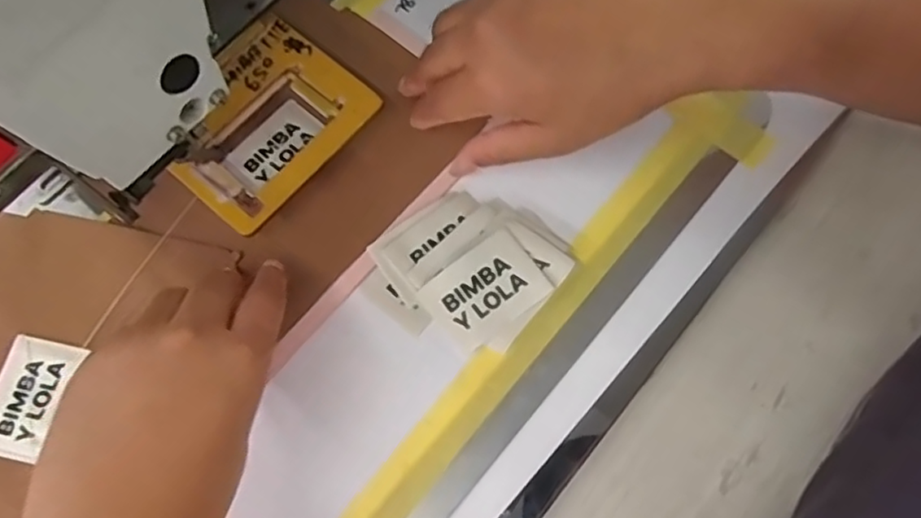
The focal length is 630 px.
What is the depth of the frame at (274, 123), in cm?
34.6
